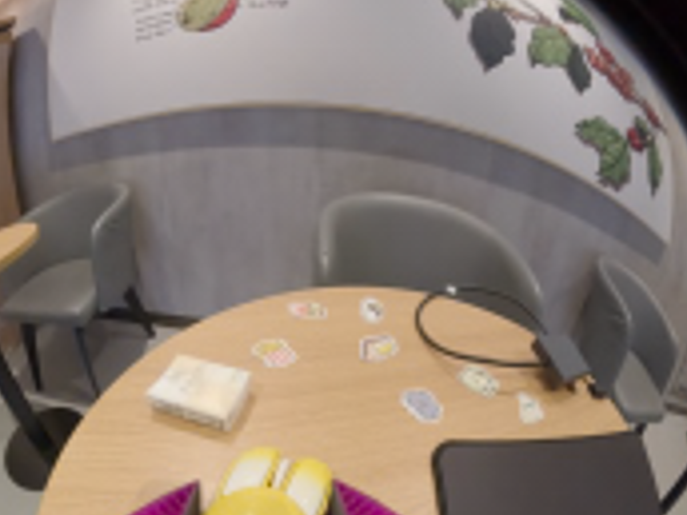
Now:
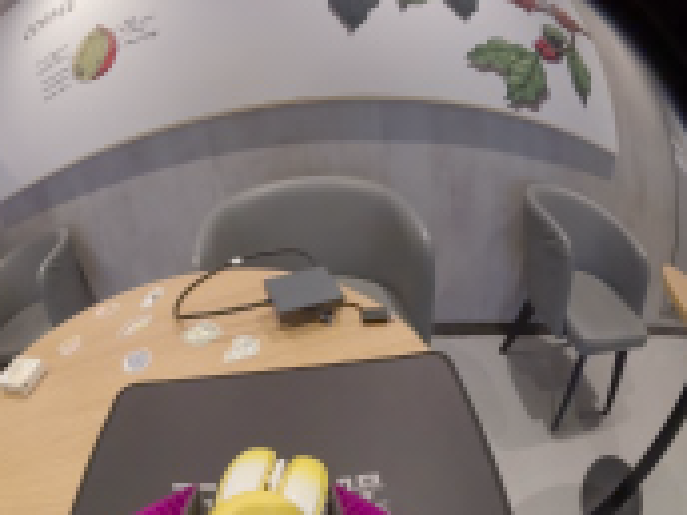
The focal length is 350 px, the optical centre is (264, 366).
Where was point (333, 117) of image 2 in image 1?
[448, 145]
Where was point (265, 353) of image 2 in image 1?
[549, 417]
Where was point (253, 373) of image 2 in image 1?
[555, 441]
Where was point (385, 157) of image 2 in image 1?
[486, 198]
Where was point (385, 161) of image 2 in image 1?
[485, 201]
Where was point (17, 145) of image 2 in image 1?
[89, 83]
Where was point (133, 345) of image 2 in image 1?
[399, 377]
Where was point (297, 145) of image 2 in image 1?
[407, 162]
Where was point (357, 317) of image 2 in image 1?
[585, 388]
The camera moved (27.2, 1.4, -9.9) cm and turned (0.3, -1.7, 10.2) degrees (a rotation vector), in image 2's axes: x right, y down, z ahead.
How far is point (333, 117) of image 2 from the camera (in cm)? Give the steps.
Same point in image 1: (448, 145)
Lens distortion: too large to triangulate
Depth by eye ≈ 96.7 cm
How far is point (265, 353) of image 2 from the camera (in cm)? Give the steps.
Same point in image 1: (549, 417)
Lens distortion: too large to triangulate
Depth by eye ≈ 32.7 cm
